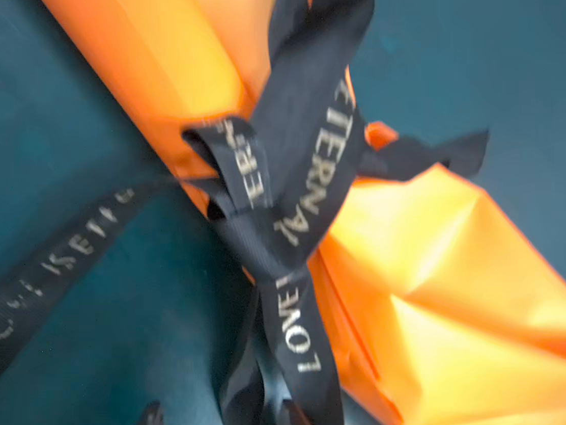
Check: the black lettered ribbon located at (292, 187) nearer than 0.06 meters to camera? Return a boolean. False
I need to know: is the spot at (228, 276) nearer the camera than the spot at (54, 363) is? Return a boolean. False
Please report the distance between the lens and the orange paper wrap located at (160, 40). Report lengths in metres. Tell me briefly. Approximately 0.132 meters.
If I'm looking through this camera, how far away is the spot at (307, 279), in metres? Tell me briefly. Looks like 0.122 meters.
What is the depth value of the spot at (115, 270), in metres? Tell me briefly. Its depth is about 0.143 meters.
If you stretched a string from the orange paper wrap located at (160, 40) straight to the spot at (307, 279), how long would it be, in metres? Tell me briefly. 0.103 meters or so.
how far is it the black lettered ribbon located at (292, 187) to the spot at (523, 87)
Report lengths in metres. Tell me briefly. Straight line: 0.262 meters.
